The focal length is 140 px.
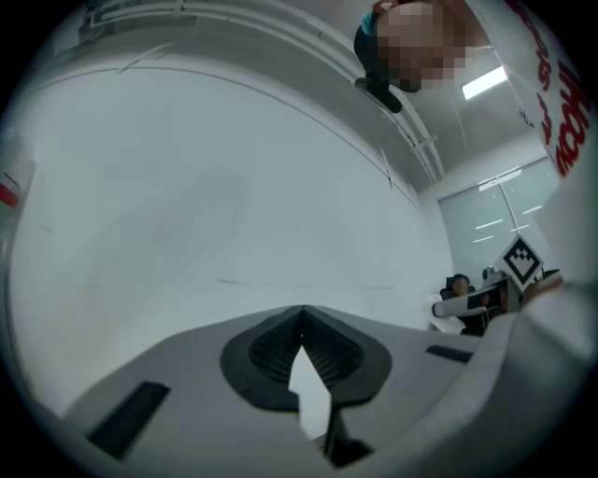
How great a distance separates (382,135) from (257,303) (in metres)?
2.210

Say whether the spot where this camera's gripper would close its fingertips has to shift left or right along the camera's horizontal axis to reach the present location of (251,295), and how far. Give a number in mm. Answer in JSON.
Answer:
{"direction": "left", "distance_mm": 141}

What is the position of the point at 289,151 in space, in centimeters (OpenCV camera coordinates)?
(-4.1, -37.6, 55.2)

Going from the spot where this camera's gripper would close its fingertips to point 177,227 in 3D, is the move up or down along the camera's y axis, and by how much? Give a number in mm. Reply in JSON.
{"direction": "up", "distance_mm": 83}

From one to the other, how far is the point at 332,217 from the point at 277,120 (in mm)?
535

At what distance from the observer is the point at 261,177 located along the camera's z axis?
18.12 inches

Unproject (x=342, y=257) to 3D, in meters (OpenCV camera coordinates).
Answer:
(0.184, 0.079, 0.577)

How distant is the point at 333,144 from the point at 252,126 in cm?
48.9

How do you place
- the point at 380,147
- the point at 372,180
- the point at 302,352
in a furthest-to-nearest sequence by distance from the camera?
the point at 380,147 → the point at 372,180 → the point at 302,352

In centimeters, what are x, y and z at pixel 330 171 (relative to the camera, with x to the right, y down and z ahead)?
(15.9, -34.0, 66.3)

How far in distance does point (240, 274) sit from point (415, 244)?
1507 mm

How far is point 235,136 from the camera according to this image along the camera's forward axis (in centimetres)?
43.6

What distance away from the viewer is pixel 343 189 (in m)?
0.682

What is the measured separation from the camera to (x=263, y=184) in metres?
0.459

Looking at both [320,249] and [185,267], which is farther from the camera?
[320,249]

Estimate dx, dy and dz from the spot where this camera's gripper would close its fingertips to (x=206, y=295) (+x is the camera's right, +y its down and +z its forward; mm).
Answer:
(-247, 93, 201)

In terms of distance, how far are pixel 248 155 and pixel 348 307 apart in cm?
71.2

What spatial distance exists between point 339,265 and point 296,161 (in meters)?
0.480

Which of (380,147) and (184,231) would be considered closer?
(184,231)

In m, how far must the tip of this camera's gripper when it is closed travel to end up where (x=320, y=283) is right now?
0.410

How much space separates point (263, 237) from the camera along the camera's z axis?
1.395 ft

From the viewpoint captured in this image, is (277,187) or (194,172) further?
(277,187)

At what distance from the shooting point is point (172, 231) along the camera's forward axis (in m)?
0.295

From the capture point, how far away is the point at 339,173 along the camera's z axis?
0.701 metres

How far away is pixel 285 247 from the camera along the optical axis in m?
0.456

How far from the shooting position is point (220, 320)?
1.026 feet

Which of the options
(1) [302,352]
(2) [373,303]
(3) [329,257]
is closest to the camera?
(1) [302,352]
